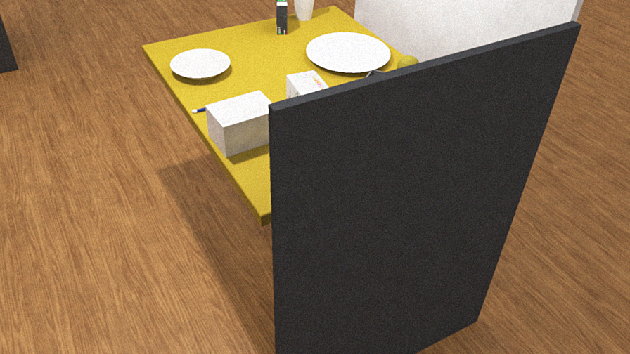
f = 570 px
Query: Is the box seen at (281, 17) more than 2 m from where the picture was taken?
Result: No
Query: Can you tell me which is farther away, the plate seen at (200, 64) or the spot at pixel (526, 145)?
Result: plate seen at (200, 64)
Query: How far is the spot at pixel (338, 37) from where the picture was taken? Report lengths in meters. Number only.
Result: 1.56
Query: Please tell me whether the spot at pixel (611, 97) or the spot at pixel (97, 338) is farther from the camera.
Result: spot at pixel (611, 97)
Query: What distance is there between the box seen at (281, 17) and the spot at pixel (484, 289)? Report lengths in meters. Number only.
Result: 0.92
